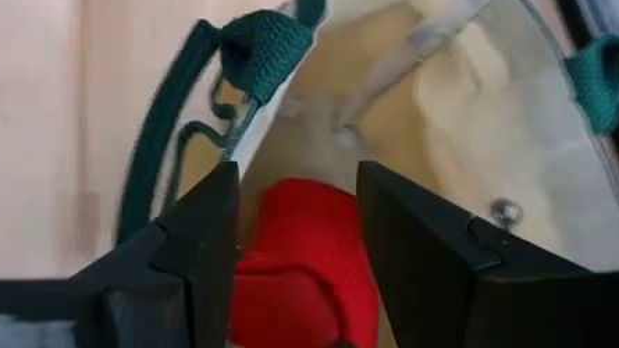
fingertips to the bag at column 404, row 70, forward component along the gripper's pointing direction only?
(a) 3.7 inches
(b) 7.7 inches
Answer: (a)
aligned with the bag at column 404, row 70 within 1 inch?
(a) No
(b) Yes
Answer: (a)
